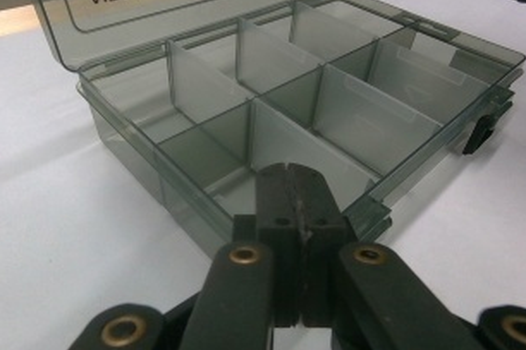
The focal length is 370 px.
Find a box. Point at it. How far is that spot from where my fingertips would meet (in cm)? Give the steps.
Where the fingertips would meet: pixel (281, 198), depth ~ 11.4 cm
Box: pixel (250, 67), depth ~ 22.2 cm
Forward = object depth - fingertip depth = 22.2 - 11.4 = 10.8 cm
Right of the fingertips ~ -0.9 cm
Down from the fingertips ~ -7.1 cm
Total distance = sqrt(forward**2 + right**2 + down**2) = sqrt(10.8**2 + (-0.9)**2 + (-7.1)**2) = 13.0 cm
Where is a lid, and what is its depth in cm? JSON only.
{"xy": [109, 7], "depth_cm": 15.8}
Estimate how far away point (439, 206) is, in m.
0.177
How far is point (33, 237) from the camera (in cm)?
15.0
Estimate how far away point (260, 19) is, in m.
0.224
